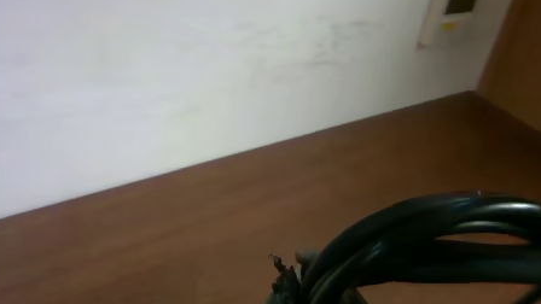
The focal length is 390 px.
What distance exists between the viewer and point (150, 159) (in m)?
0.569

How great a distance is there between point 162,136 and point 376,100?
1.272 ft

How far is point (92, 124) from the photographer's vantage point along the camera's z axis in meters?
0.502

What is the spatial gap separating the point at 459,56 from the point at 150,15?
59.8cm

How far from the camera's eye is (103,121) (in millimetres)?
505

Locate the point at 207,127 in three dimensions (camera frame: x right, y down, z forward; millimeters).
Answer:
(-89, -36, 581)

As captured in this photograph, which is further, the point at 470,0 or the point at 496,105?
the point at 496,105

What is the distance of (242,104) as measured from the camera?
0.585m

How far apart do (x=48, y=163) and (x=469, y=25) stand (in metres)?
0.722

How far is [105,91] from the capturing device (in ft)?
1.587

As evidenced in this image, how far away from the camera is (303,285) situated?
0.084 m

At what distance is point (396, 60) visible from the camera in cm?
68.1

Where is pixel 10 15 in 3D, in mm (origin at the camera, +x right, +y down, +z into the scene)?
(-245, -130, 402)

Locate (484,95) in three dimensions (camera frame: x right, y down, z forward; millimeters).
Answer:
(485, -128, 837)

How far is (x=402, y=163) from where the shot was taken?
634 millimetres

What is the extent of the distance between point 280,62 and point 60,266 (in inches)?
14.72

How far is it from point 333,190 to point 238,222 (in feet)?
0.496

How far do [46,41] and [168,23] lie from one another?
0.124 metres

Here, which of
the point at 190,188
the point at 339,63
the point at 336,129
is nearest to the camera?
the point at 190,188

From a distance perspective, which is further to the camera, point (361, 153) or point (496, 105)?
point (496, 105)

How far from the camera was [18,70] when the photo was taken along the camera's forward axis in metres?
0.432

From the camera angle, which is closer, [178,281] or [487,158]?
[178,281]

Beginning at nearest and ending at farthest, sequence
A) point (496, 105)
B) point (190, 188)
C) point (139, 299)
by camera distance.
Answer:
point (139, 299) → point (190, 188) → point (496, 105)
